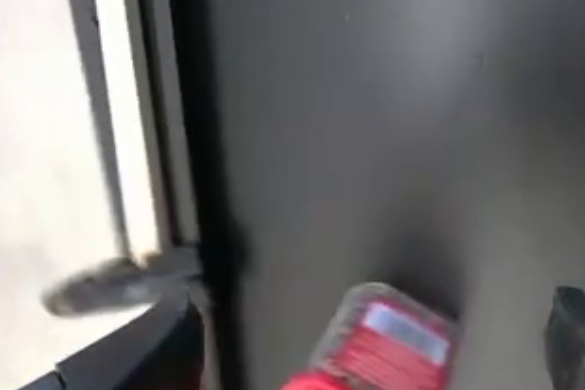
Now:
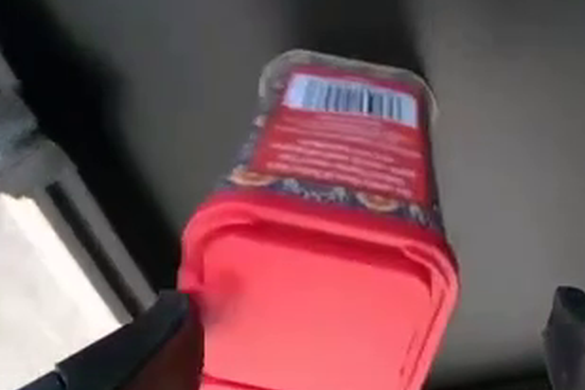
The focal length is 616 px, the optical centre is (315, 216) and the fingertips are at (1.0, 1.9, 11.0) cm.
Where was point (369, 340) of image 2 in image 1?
out of view
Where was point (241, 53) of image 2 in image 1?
[340, 265]
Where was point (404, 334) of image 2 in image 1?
out of view
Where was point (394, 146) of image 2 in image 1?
[423, 376]
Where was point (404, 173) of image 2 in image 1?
out of view
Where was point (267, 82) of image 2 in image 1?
[354, 297]
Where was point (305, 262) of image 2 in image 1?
out of view
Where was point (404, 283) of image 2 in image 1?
out of view
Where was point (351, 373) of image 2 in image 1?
out of view
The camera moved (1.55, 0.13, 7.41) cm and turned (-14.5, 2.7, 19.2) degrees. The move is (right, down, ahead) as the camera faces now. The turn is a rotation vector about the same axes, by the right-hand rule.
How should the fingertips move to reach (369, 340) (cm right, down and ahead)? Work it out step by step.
In image 1: out of view, so can't triangulate
Depth by eye ~ 10.6 cm
Right of the camera = (x - centre x) * depth / focal length = (369 - 315) * 10.6 / 616 = 0.9 cm
Down from the camera = (y - centre y) * depth / focal length = (340 - 216) * 10.6 / 616 = 2.1 cm
Offset = (right, down, depth) - fingertips = (0.9, 2.1, 10.6) - (1.0, 1.9, 11.0) = (-0.1, 0.2, -0.4) cm
Between the fingers? yes
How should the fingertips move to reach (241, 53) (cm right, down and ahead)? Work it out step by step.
In image 1: (340, 265)
Lens distortion: small
Corrected for the turn = (340, 265) rotated by (14.5, -2.7, -19.2) degrees = (300, 105)
Shift in x = 300 - 241 = 59 px
Pixels from centre = 300 - 315 = -15 px
Depth = (focal length * move right - pixels from centre * move ahead) / shift = (616 * 1.55 - (-15) * 7.41) / 59 = (954.8 - (-111.15)) / 59 = 1065.95 / 59 = 18.1 cm
Right of the camera = (x - centre x) * depth / focal length = (241 - 315) * 18.1 / 616 = -2.2 cm
Down from the camera = (y - centre y) * depth / focal length = (53 - 216) * 18.1 / 616 = -4.8 cm
Offset = (right, down, depth) - fingertips = (-2.2, -4.8, 18.1) - (1.0, 1.9, 11.0) = (-3.2, -6.7, 7.1) cm
Between the fingers? no
